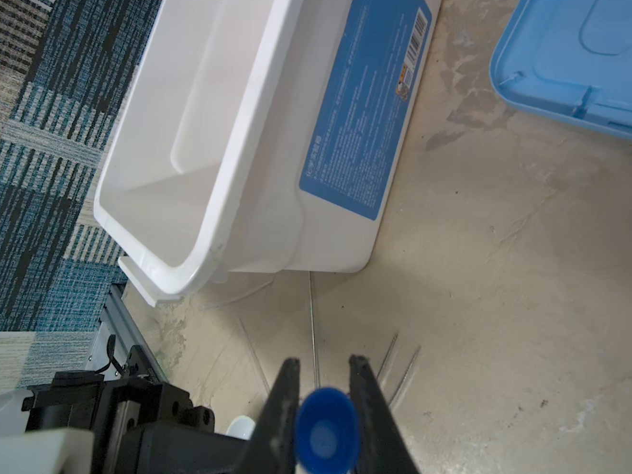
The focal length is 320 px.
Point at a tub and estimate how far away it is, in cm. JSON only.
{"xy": [249, 112], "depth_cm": 15.8}
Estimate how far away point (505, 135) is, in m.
0.24
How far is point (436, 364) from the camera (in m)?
0.23
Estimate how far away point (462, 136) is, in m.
0.27
